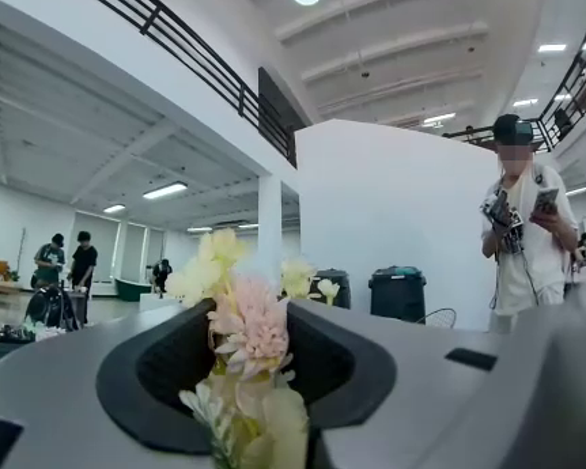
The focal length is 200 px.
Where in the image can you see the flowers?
(249, 328)

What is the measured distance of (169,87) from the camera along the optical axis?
3.832 ft

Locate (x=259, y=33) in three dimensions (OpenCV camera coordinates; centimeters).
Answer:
(-43.0, -393.1, 287.7)

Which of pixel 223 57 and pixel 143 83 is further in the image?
pixel 223 57

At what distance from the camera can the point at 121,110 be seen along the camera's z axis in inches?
54.64

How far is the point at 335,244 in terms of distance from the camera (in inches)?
129.15

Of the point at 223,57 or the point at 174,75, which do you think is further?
the point at 223,57

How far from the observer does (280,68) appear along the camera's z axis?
357.7cm

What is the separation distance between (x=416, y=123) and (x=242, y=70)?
6474 millimetres

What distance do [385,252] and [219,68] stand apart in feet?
11.139

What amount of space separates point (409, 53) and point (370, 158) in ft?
12.937

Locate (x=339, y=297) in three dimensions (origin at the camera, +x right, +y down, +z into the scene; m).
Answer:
(0.575, 0.765, 2.586)

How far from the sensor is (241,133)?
2099 mm

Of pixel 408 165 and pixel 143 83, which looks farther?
pixel 408 165

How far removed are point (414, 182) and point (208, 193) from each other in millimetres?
3720

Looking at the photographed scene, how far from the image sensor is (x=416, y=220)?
292.0 centimetres

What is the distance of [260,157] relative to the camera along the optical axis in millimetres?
2473

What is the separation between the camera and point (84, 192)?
2947 mm
